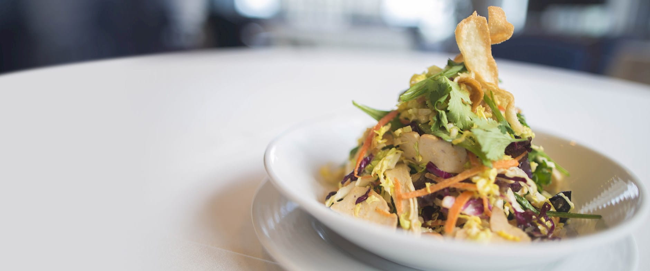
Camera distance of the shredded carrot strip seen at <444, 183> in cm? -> About 28 centimetres
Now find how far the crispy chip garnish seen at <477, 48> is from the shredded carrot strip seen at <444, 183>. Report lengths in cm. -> About 9 centimetres
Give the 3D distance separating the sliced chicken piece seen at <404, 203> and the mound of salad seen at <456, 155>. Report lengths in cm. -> About 4 centimetres
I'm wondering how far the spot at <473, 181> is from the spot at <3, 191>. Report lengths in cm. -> About 28 centimetres
